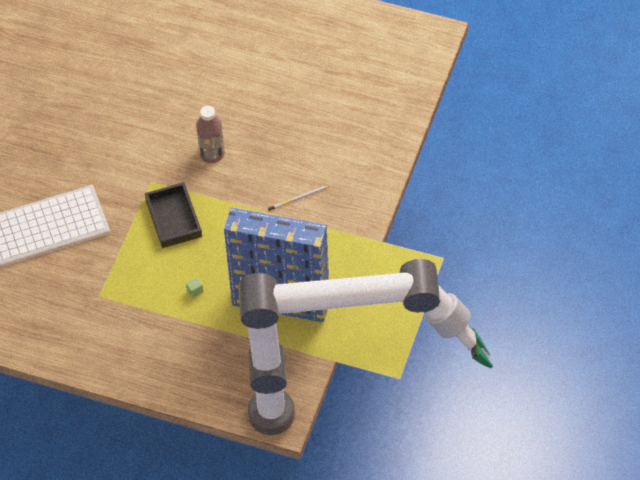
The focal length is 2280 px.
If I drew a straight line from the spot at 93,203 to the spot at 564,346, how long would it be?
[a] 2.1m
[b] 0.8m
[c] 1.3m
[c]
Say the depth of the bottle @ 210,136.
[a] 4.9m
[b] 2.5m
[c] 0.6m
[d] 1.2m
[a]
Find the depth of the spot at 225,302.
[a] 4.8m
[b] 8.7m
[a]
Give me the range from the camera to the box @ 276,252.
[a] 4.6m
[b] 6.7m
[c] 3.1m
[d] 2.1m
[a]
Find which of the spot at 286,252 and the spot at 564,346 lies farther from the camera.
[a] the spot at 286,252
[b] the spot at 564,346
[b]
